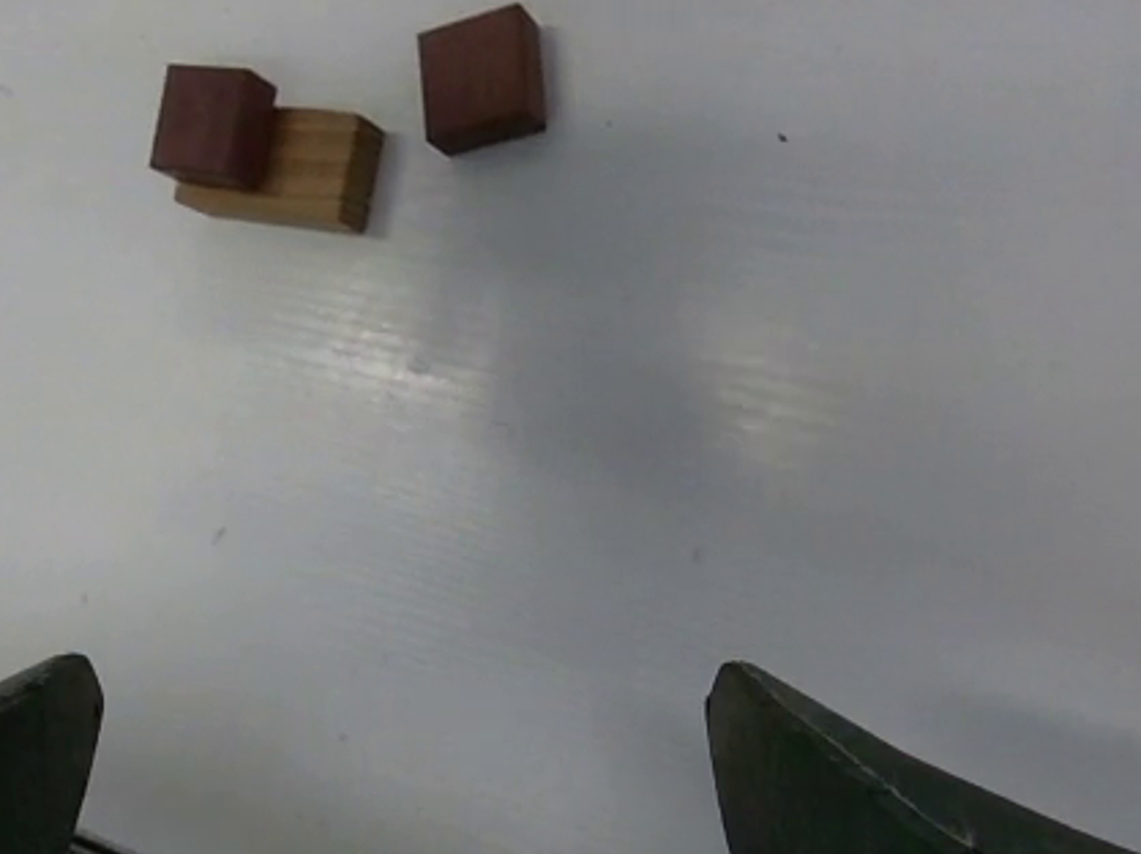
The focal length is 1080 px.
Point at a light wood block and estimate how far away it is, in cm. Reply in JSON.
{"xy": [320, 181], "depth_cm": 29.6}
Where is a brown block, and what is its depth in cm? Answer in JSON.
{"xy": [484, 94], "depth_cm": 27.5}
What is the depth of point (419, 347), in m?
0.30
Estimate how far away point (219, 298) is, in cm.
32.9
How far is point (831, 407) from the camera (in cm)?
25.4
